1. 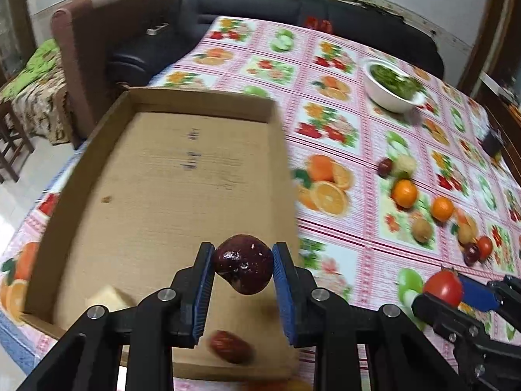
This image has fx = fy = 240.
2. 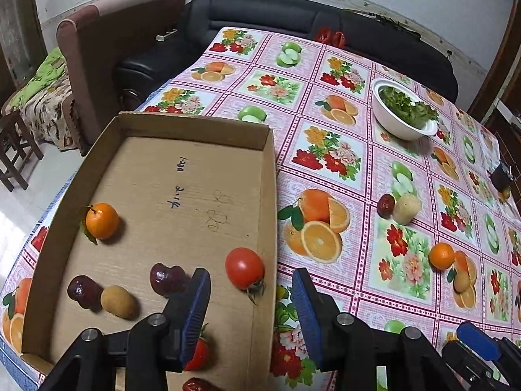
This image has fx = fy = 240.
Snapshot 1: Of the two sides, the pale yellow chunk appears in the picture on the left.
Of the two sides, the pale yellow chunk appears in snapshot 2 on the right.
